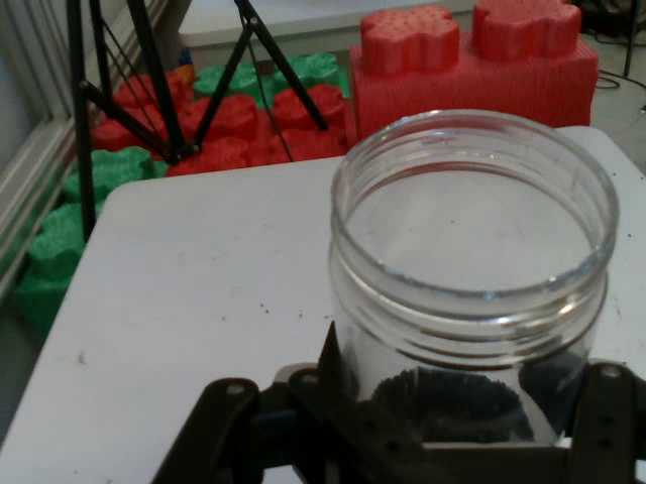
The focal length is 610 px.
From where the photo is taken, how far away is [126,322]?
1.848 feet

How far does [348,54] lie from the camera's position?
1.26 meters

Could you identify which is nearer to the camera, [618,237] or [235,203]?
[618,237]

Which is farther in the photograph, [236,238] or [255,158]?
[255,158]

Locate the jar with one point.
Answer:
[474,282]

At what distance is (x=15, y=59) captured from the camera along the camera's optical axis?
95.3 centimetres

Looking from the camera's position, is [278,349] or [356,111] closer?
[278,349]

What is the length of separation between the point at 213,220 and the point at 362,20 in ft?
1.15

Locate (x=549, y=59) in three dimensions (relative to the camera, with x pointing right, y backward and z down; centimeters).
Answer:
(28.7, -78.0, -23.2)

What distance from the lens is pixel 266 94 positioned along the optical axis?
44.54 inches

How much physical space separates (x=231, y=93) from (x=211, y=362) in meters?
0.71

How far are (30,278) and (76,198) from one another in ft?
0.49

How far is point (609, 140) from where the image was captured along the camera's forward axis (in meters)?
0.72

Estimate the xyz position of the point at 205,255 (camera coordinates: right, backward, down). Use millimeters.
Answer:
(-121, -632, 13)

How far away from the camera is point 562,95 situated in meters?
0.79

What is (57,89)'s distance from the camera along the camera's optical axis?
101.0 cm

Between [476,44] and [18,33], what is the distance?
680 millimetres

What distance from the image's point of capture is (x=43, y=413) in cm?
48.8
